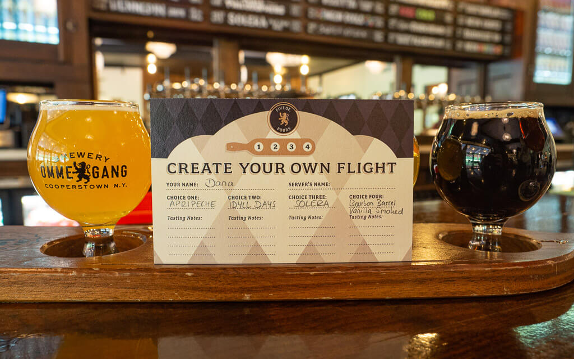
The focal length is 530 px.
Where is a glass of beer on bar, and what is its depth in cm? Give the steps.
Position in the image: (91, 164)
Edge pixels: (77, 100), (109, 254)
Span in the image = √((109 - 77)² + (254 - 100)²) = 157 px
True span ≈ 9.4 cm
Distance from the camera = focal length · true span / span in the image = 530 · 9.4 / 157 = 31.7 cm
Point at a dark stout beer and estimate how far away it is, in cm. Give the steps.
Position in the image: (493, 160)
Edge pixels: (431, 173), (554, 147)
Span in the image = √((554 - 431)² + (173 - 147)²) = 126 px
True span ≈ 7.6 cm
Distance from the camera = focal length · true span / span in the image = 530 · 7.6 / 126 = 32.0 cm
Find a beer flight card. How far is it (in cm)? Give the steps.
Position in the image: (282, 181)
Edge pixels: (153, 181), (410, 181)
Span in the image = 410 - 153 = 257 px
True span ≈ 14.3 cm
Distance from the camera = focal length · true span / span in the image = 530 · 14.3 / 257 = 29.5 cm
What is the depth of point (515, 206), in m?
0.328
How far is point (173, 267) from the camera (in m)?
0.292
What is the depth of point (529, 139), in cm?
32.1
